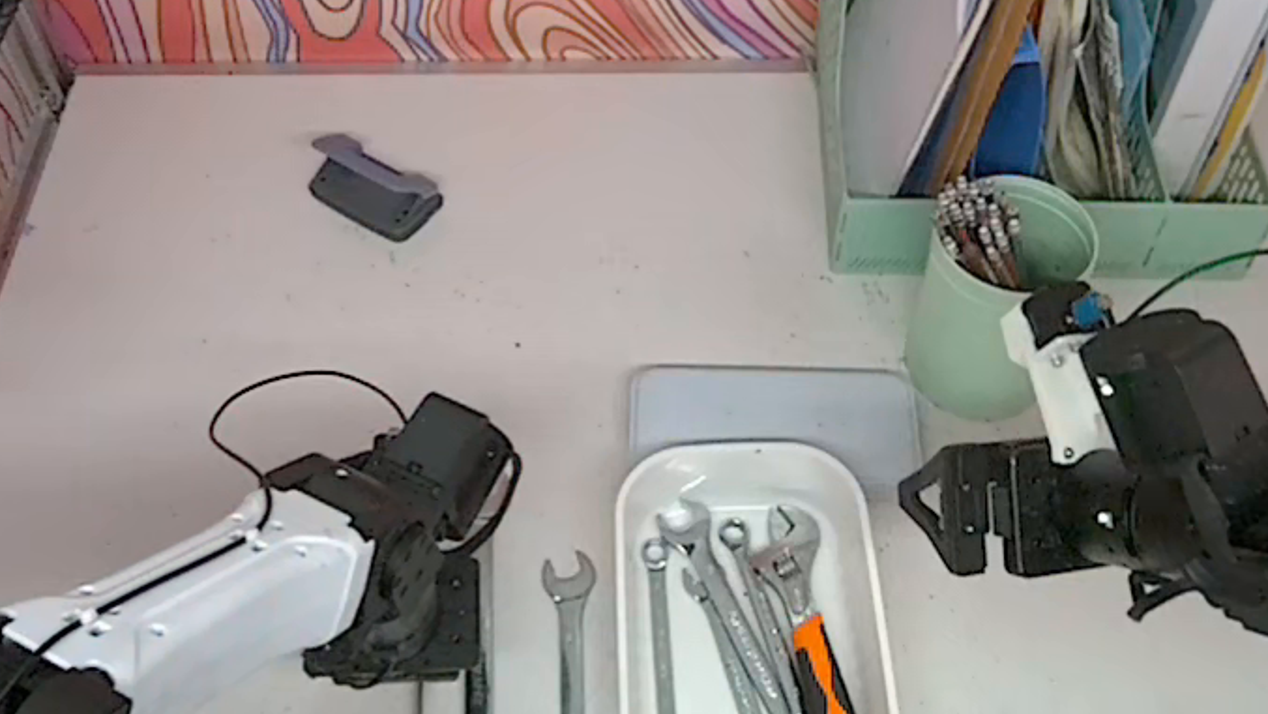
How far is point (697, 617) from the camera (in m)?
0.91
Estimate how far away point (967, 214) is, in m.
0.90
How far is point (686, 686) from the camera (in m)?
0.88
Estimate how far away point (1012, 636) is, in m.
0.90
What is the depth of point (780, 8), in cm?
122.9
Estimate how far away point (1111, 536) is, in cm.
66.3
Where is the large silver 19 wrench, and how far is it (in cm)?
(688, 529), 93.6 cm
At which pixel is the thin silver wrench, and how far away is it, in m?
(654, 550), 0.930 m
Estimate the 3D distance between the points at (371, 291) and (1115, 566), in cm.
60.8
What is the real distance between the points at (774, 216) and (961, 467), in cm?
44.5
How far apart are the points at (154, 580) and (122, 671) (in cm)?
5.6
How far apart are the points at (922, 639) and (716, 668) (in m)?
0.14
